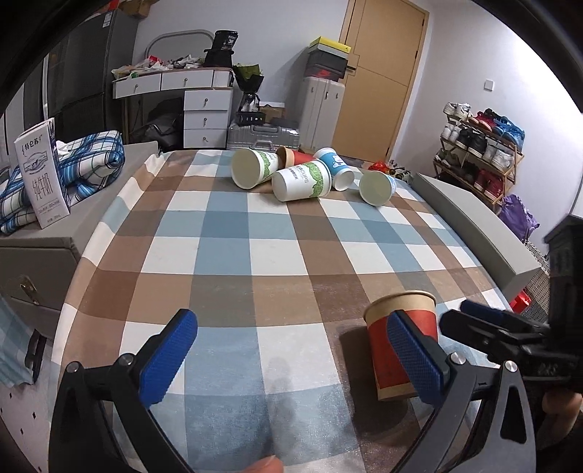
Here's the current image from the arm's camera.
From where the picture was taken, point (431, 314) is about 15 centimetres away.
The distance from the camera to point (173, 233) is 26 centimetres.
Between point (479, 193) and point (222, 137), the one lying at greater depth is point (222, 137).
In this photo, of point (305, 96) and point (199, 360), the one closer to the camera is point (199, 360).
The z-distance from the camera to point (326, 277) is 26 centimetres.
